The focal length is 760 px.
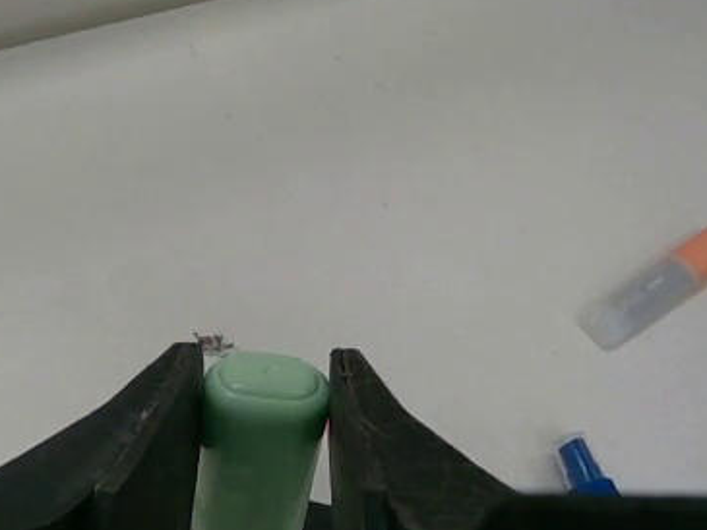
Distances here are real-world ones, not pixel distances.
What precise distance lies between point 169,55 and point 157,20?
4.0cm

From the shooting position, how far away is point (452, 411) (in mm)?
385

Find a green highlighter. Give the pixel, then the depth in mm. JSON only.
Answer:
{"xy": [260, 517], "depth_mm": 141}

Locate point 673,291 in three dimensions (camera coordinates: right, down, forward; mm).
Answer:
(181, 15, 445)

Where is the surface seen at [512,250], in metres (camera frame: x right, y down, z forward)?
(0.092, -0.008, 0.455)

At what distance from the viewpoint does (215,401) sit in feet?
0.421

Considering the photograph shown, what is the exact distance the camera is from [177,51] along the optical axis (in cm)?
51.6

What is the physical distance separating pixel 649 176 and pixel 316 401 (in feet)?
1.436

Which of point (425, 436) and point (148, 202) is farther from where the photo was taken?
point (148, 202)

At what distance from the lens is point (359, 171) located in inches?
18.65

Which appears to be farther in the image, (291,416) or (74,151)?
(74,151)

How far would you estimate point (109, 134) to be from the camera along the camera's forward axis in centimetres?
46.1

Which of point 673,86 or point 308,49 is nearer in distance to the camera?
point 308,49

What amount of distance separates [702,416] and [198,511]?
0.342 meters

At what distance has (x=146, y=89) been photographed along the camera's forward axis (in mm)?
489

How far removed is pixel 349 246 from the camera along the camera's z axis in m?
0.437

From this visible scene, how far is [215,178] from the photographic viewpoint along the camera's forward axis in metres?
0.452

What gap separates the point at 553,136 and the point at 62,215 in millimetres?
321
